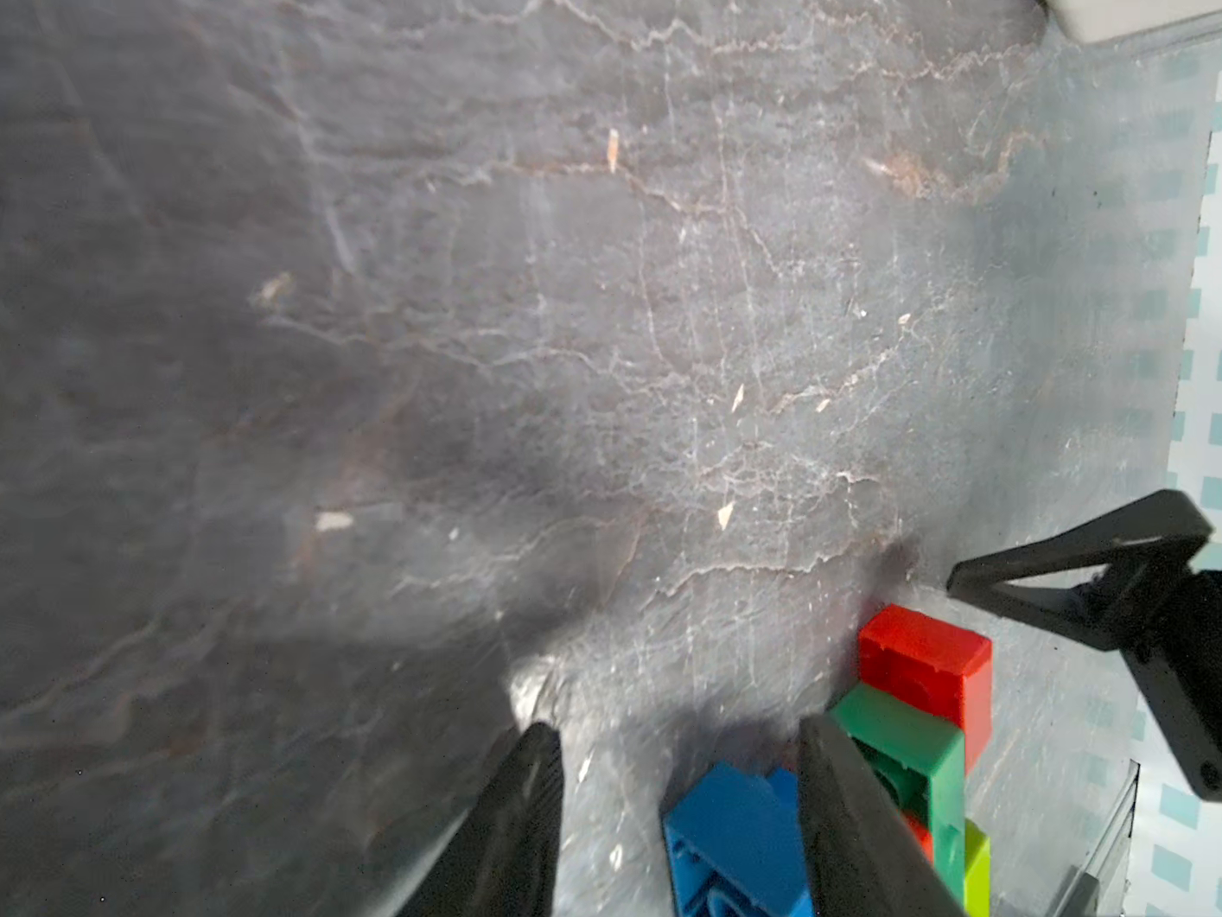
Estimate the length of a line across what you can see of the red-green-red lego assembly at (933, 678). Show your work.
True size ~ 2.8 cm
Edges: (911, 705), (973, 632)
Size in pixels = sqrt((973 - 911)**2 + (705 - 632)**2) = 96 px
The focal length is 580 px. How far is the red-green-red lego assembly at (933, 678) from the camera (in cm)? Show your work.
Distance from the camera = focal length * true size / size in pixels = 580 * 2.8 / 96 = 16.9 cm
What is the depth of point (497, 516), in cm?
9.2
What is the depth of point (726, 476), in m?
0.128
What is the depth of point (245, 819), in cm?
7.3
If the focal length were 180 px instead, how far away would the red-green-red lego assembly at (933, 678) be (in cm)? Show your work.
Distance from the camera = focal length * true size / size in pixels = 180 * 2.8 / 96 = 5.2 cm
